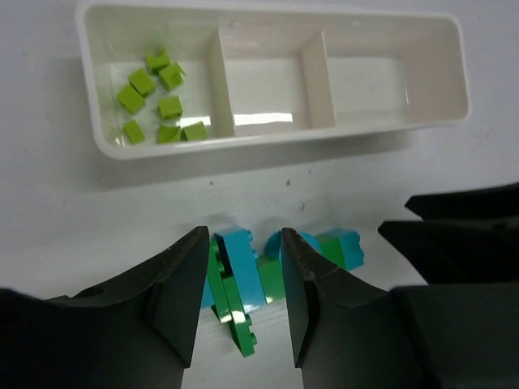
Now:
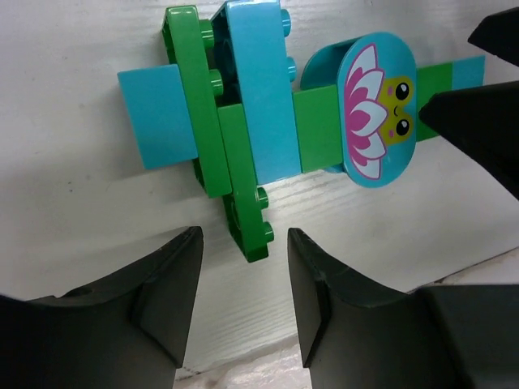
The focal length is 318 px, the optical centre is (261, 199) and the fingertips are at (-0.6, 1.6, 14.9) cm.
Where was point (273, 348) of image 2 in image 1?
out of view
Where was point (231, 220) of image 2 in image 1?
[233, 333]
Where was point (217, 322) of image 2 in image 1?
out of view
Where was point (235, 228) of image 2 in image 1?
[235, 337]
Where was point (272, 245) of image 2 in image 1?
[256, 348]
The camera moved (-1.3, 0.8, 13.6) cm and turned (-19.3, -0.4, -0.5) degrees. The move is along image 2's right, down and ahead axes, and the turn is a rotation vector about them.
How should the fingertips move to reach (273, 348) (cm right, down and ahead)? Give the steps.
Same point in image 1: out of view, so can't triangulate
Estimated depth ≈ 19.3 cm
Right of the camera ≈ 0.8 cm
Down from the camera ≈ 9.2 cm
From the fingertips = (right, down, depth) − fingertips = (0.8, 9.2, 19.3) − (-0.6, 1.6, 14.9) = (1.4, 7.6, 4.4) cm
Between the fingers? no
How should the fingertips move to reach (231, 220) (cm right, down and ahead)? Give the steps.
Same point in image 1: (233, 333)
Lens distortion: small
Corrected for the turn = (233, 333) rotated by (19.3, 0.4, 0.5) degrees = (237, 218)
Shift in x = 237 − 231 = 6 px, too small to triangulate
Estimated depth ≈ 14.2 cm
Right of the camera = (x − centre x) × depth / focal length = (231 − 261) × 14.2 / 318 = -1.3 cm
Down from the camera = (y − centre y) × depth / focal length = (220 − 199) × 14.2 / 318 = 0.9 cm
From the fingertips = (right, down, depth) − fingertips = (-1.3, 0.9, 14.2) − (-0.6, 1.6, 14.9) = (-0.7, -0.7, -0.7) cm
Between the fingers? yes
